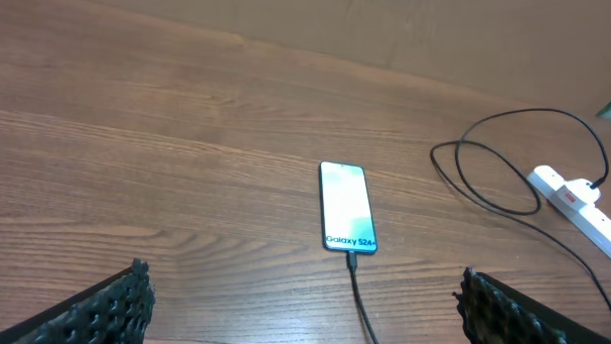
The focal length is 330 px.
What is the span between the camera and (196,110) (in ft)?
1.823

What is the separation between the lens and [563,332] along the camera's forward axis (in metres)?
0.060

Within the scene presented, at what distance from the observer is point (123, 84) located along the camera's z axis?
555mm

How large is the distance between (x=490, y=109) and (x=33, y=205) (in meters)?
0.924

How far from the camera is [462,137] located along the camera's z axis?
700 millimetres

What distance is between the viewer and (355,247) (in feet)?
1.438

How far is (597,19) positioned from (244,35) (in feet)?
2.734

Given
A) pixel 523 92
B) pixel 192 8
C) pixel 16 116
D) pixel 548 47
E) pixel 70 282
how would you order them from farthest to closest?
pixel 523 92 → pixel 548 47 → pixel 192 8 → pixel 16 116 → pixel 70 282

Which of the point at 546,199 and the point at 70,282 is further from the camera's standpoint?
the point at 546,199

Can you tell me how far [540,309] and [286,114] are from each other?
0.561m

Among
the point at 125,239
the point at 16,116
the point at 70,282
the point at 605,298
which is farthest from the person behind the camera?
the point at 605,298

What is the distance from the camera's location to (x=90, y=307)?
0.071m

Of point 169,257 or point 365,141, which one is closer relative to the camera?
point 169,257

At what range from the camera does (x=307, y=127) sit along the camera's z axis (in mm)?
596

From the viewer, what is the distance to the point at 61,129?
0.463 meters

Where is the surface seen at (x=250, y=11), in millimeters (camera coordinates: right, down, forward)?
(-124, -360, 731)

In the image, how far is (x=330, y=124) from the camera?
2.032ft

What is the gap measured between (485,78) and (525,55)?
0.335 feet

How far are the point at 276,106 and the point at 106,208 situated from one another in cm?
33.1

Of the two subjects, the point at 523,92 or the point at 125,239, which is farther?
the point at 523,92

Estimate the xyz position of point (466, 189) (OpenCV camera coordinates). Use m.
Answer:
(0.292, 0.031, 0.588)

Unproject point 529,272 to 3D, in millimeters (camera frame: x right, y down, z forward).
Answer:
(344, 154, 494)

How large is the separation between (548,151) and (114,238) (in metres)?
0.878
